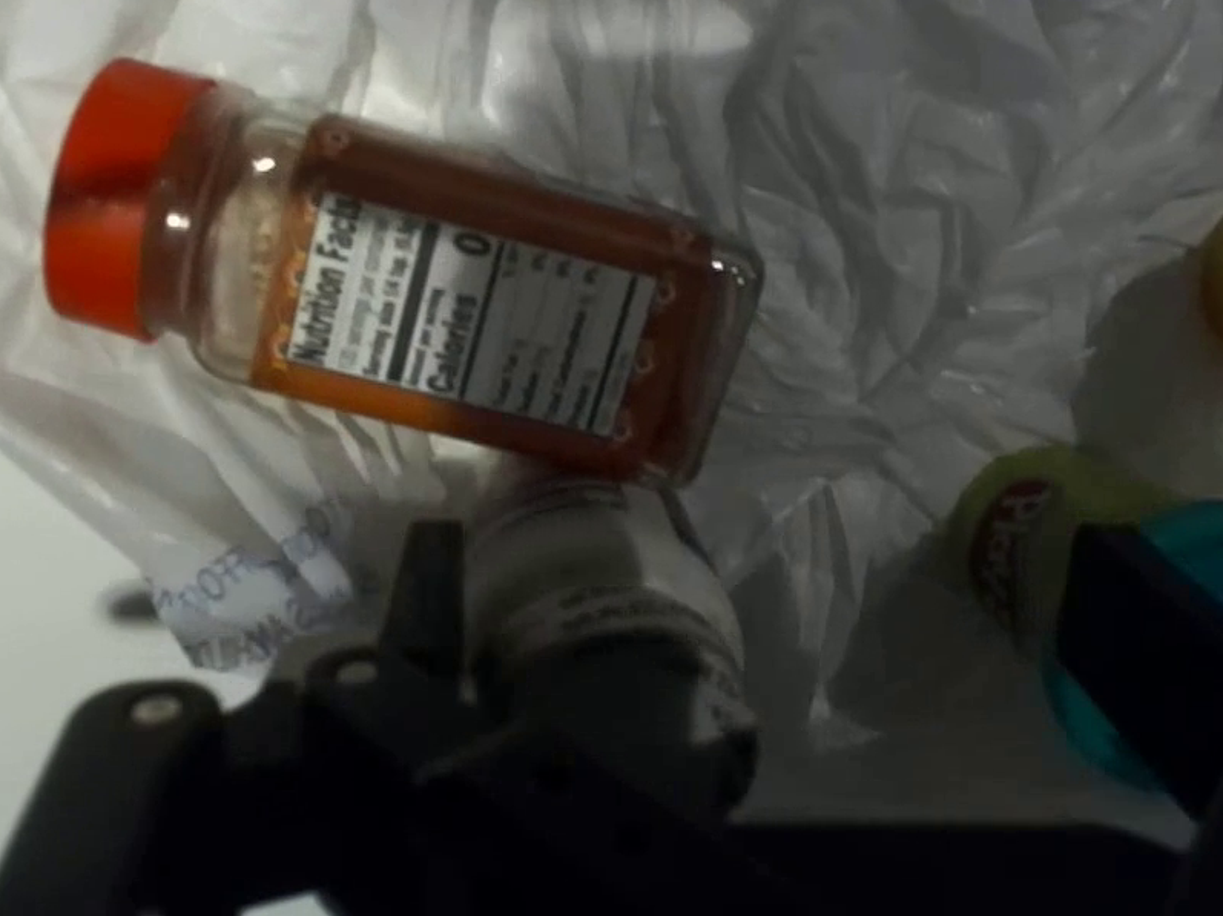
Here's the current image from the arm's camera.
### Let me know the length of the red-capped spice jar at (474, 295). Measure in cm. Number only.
10.7

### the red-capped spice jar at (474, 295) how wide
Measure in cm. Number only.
4.4

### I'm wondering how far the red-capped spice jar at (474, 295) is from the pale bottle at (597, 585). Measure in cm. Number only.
4.7

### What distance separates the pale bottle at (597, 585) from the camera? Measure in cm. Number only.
15.8

